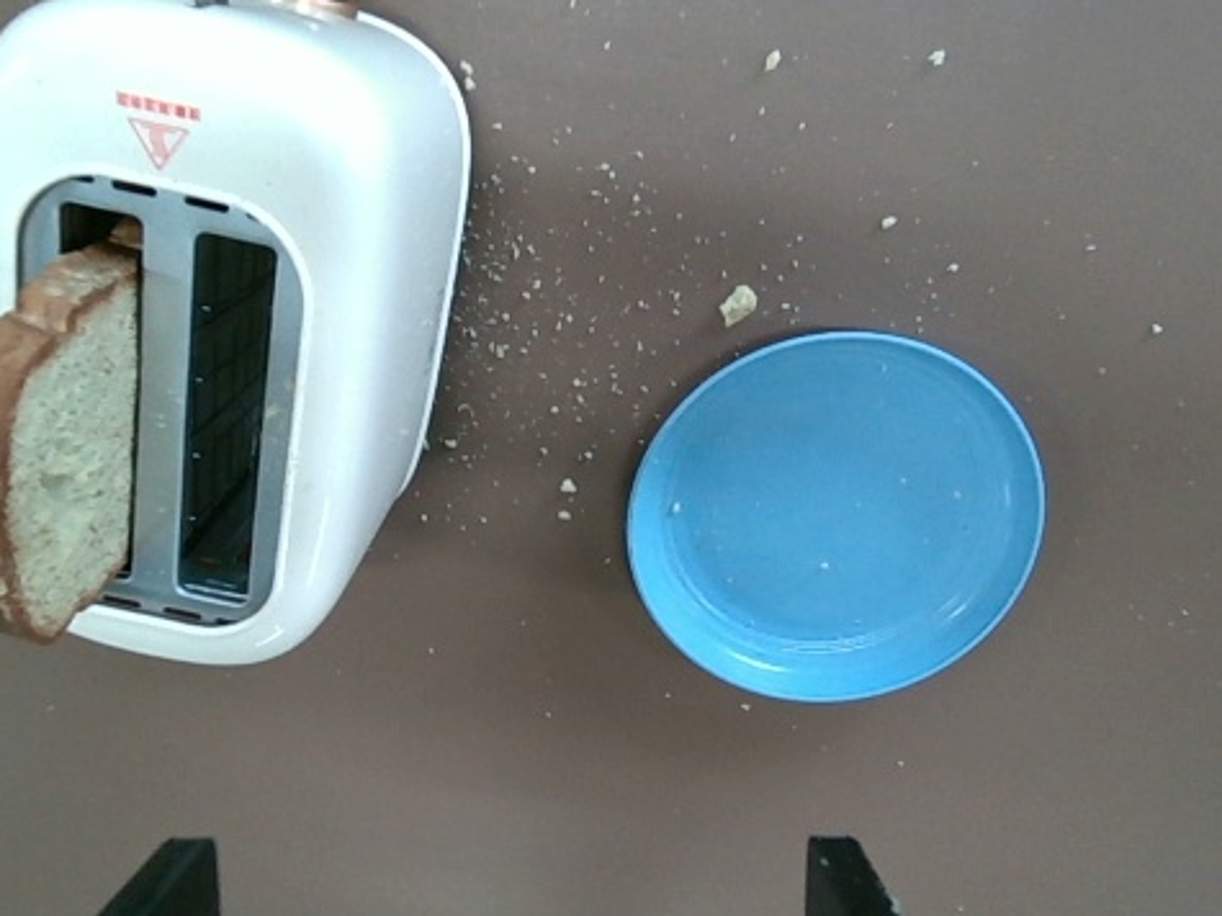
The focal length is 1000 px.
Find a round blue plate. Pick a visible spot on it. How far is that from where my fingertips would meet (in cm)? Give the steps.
Where the fingertips would meet: at (517, 859), depth ~ 16.4 cm
Round blue plate: at (837, 515), depth ~ 49.6 cm
Ahead = object depth - fingertip depth = 49.6 - 16.4 = 33.2 cm
Right of the fingertips ~ 13.9 cm
Down from the fingertips ~ -4.6 cm
Total distance = sqrt(ahead**2 + right**2 + down**2) = sqrt(33.2**2 + 13.9**2 + (-4.6)**2) = 36.3 cm
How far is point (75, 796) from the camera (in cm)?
60.2
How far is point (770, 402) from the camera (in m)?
0.471
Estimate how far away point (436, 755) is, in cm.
57.6
